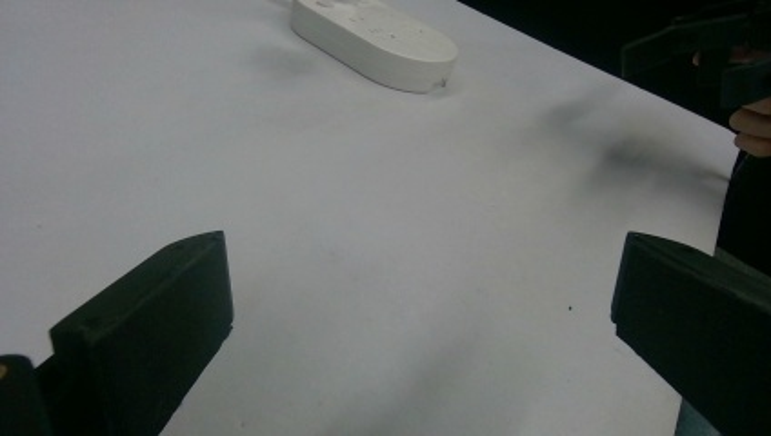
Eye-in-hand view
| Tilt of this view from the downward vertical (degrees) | 47 |
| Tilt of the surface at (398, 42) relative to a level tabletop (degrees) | 1 |
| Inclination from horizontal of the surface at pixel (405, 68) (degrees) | 87 |
